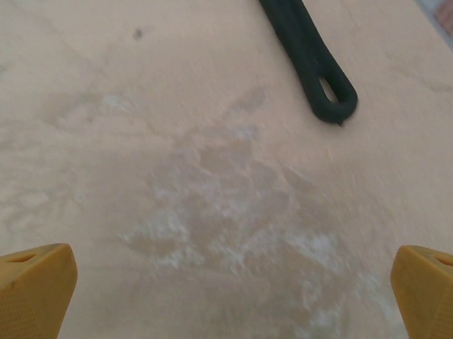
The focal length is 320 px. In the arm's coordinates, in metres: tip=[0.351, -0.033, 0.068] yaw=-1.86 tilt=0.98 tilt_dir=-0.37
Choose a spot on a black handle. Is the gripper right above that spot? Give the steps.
Black handle: pixel (302, 37)
Spot straight below the gripper: (220, 281)
Gap right in the image ~ 0.048 m
Gap up in the image ~ 0.141 m
Image right, in the arm's axes = (cos(yaw), sin(yaw)) = (cos(-1.86), sin(-1.86)) = (-0.285, -0.958)
Image up, in the arm's axes = (-sin(yaw), cos(yaw)) = (0.958, -0.285)
Move = gap right * image right + gap up * image up = 0.048 * (-0.285, -0.958) + 0.141 * (0.958, -0.285) = (0.121, -0.086) m
Target = tip + move = (0.351, -0.033) + (0.121, -0.086) = (0.472, -0.119) m
Length of the move = sqrt(0.121**2 + (-0.086)**2) = 0.148 m
Lined up (within 0.02 m)? 0.148 >= 0.02, so no
